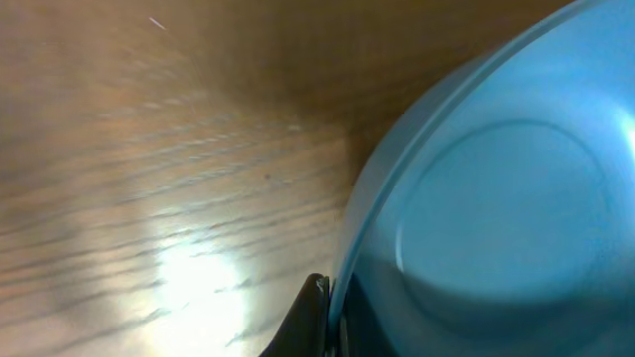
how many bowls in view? one
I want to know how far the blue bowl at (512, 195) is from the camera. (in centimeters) 13.0 centimetres
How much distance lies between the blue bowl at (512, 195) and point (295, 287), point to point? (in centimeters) 9.9 centimetres
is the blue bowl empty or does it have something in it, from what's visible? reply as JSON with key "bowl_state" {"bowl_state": "empty"}
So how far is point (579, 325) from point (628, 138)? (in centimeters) 7.4 centimetres
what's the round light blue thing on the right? a bowl
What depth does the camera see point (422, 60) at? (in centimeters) 14.7 centimetres
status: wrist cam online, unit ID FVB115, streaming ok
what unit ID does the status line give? FVB115
